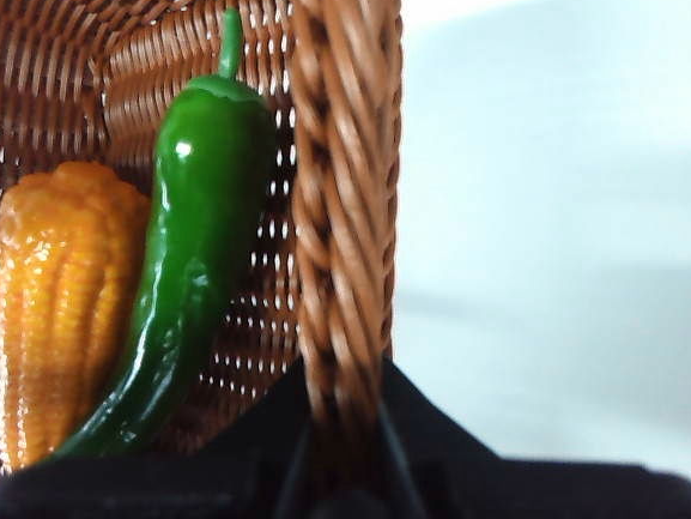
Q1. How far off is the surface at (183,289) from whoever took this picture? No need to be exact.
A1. 6 in

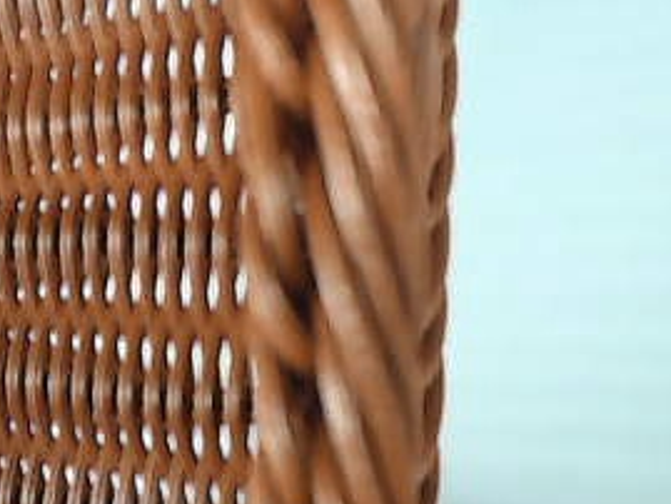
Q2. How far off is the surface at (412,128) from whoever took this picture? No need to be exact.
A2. 4 in

